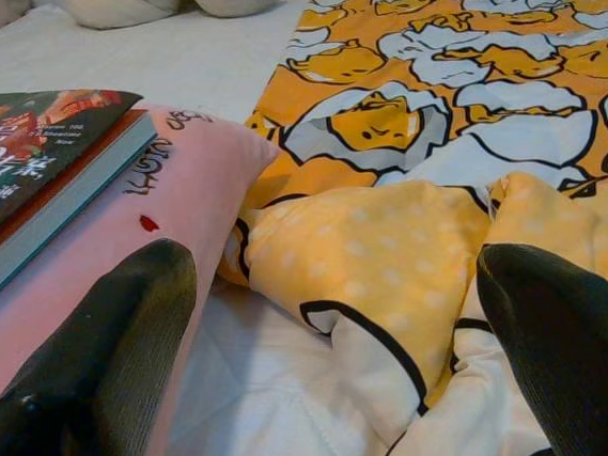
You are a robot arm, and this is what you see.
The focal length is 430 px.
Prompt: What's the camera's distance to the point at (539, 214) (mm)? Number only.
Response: 254

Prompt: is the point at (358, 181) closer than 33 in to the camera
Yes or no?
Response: Yes.

